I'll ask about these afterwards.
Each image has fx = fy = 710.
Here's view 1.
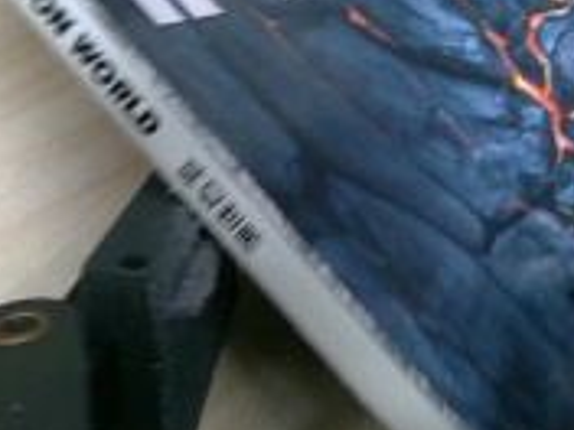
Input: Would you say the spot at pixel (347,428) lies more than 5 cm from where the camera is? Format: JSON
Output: {"value": true}
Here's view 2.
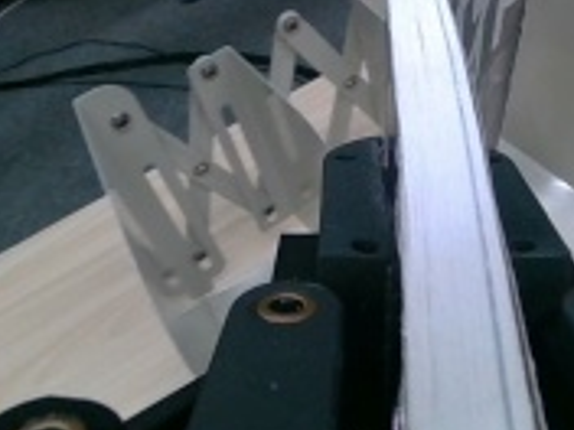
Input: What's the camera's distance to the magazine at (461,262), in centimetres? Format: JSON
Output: {"value_cm": 7.1}
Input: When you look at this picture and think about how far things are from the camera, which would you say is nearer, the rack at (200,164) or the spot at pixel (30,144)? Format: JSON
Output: {"value": "rack at (200,164)"}
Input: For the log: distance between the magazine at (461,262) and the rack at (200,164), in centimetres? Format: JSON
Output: {"value_cm": 32.5}
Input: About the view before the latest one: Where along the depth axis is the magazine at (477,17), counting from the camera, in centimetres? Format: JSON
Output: {"value_cm": 12.2}
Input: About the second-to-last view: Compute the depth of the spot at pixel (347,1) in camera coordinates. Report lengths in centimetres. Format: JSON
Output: {"value_cm": 12.0}
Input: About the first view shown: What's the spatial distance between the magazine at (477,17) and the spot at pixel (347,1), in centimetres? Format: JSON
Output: {"value_cm": 2.4}
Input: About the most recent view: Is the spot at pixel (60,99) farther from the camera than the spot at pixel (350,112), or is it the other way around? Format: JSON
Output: {"value": "spot at pixel (60,99)"}
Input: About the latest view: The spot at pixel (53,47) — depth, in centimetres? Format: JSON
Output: {"value_cm": 184.3}
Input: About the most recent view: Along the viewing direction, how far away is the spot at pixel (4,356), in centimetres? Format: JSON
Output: {"value_cm": 46.0}
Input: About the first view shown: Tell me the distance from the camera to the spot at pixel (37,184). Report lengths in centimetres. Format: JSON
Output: {"value_cm": 11.5}
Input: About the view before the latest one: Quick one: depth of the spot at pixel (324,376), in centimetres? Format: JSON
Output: {"value_cm": 11.0}
